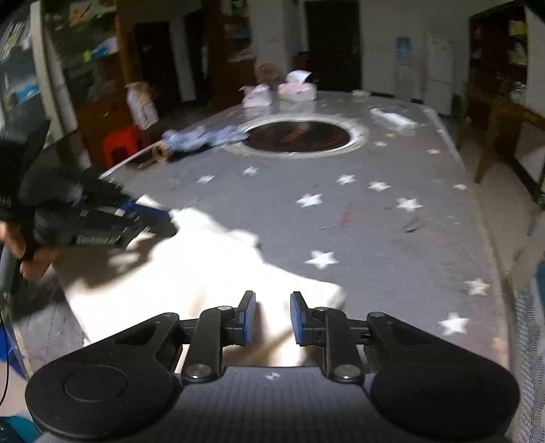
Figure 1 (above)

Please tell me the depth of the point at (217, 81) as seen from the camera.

3.353 metres

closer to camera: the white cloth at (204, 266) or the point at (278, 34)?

The white cloth at (204, 266)

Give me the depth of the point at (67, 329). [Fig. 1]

0.174 metres

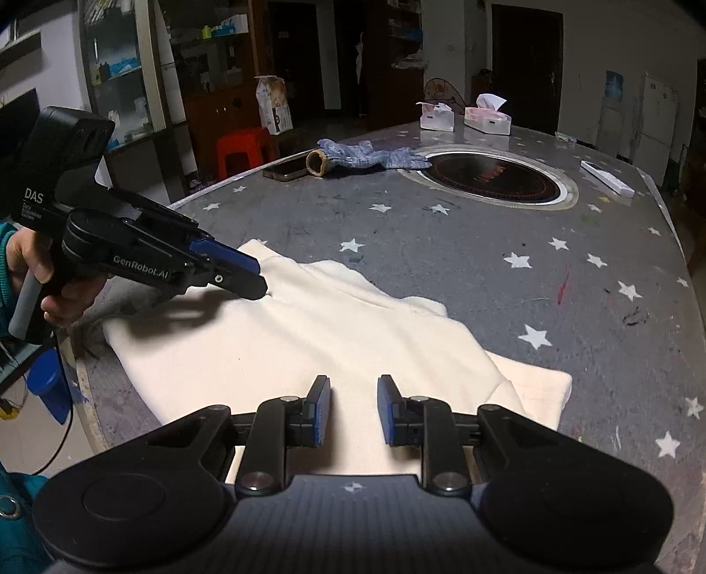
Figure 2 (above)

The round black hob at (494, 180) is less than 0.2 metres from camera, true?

No

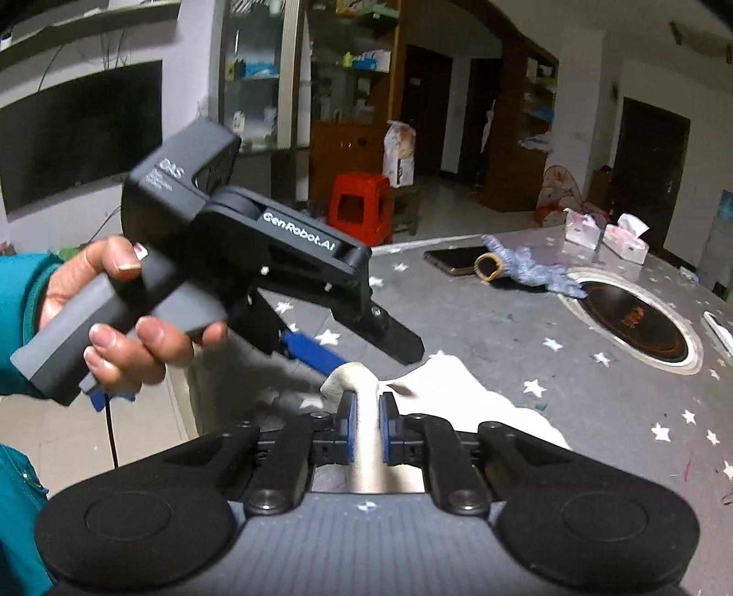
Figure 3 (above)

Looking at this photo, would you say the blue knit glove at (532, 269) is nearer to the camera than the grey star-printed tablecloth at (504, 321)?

No

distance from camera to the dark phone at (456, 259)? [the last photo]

0.502 metres

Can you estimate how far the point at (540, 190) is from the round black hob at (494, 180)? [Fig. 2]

0.075 metres

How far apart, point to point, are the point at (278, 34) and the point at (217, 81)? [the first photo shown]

1.296 metres

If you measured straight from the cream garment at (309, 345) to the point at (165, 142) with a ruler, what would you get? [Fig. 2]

1.968 metres

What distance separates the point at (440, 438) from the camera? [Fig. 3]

0.081 metres

